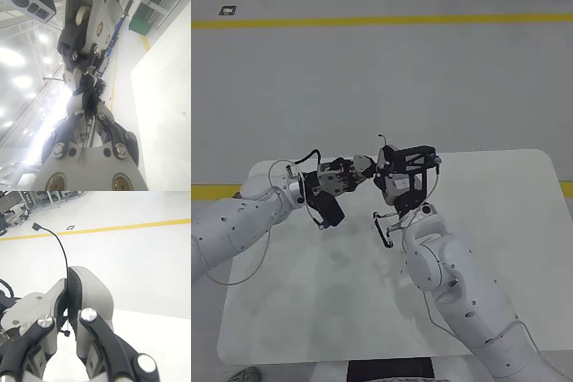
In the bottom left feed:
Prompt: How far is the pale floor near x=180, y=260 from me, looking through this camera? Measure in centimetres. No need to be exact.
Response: Its depth is about 154 cm.

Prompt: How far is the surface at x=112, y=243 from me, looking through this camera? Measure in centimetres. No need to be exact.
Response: Its depth is about 196 cm.

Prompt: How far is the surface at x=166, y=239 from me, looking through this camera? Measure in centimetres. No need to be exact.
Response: Its depth is about 178 cm.

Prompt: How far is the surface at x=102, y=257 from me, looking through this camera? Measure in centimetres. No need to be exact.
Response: Its depth is about 182 cm.

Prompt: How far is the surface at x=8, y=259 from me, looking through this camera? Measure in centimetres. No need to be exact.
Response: Its depth is about 233 cm.

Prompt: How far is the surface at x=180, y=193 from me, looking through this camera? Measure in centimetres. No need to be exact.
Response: Its depth is about 239 cm.

